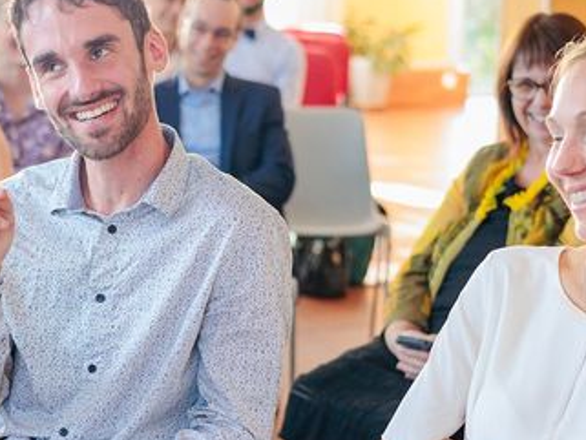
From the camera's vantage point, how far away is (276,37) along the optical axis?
724 centimetres

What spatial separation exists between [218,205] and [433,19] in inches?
571

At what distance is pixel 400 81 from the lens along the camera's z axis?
1583cm

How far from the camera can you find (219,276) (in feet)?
7.00

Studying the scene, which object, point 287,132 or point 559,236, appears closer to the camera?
point 559,236

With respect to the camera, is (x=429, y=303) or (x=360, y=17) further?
(x=360, y=17)

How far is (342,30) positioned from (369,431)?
469 inches

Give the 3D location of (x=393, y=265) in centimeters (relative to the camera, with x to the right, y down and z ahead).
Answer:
(47, 22, 747)

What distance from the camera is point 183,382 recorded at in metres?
2.15

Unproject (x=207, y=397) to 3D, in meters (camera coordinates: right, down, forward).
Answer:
(-0.12, 0.24, 2.13)

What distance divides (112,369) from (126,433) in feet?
0.29

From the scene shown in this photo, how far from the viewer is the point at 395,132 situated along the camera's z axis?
13.4 meters

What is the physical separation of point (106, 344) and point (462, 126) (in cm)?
1206

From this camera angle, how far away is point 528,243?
320 cm

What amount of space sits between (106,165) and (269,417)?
422 mm

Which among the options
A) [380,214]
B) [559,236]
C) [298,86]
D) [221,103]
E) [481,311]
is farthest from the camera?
[298,86]

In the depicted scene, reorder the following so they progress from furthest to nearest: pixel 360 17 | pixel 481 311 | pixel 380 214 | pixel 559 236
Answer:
pixel 360 17, pixel 380 214, pixel 559 236, pixel 481 311

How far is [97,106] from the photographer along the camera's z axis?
2160mm

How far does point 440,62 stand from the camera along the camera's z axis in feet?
54.1

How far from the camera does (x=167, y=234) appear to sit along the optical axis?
2.17 metres

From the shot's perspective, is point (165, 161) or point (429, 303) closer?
point (165, 161)

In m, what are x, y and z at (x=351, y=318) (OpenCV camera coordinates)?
(0.23, 0.40, 6.32)

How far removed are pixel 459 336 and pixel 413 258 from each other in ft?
4.90
